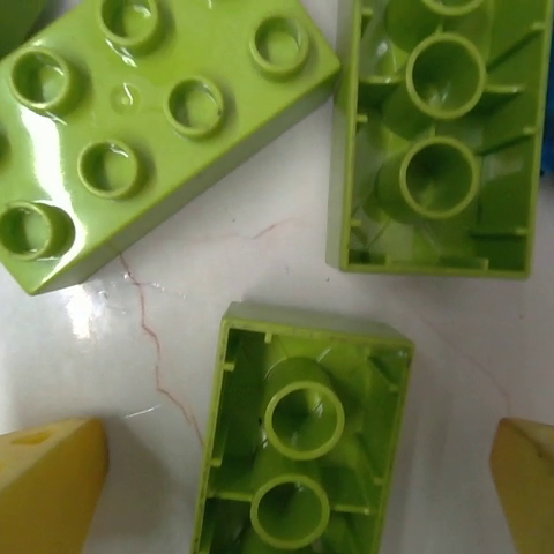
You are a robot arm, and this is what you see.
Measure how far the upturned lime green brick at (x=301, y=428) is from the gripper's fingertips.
0.4 inches away.
